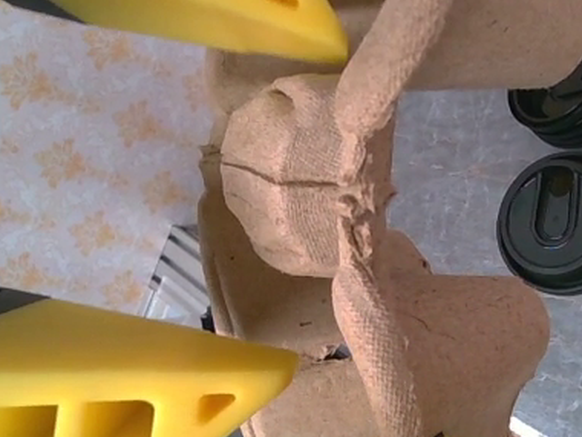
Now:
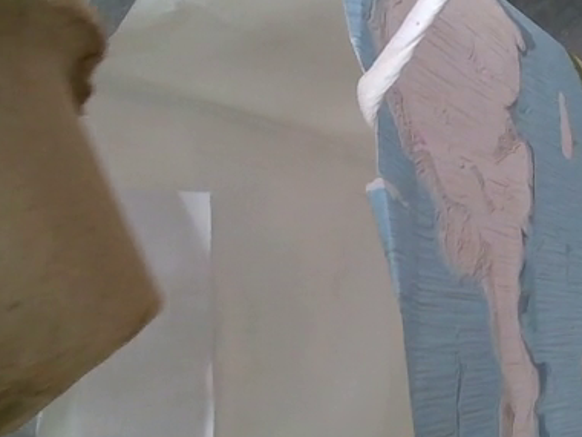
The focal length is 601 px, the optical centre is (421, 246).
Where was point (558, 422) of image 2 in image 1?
out of view
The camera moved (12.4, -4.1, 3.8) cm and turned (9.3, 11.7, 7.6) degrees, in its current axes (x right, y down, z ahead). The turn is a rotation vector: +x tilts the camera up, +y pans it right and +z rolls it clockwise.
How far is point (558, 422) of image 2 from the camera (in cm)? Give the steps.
Same point in image 1: out of view, so can't triangulate
Depth by eye ≈ 13.9 cm
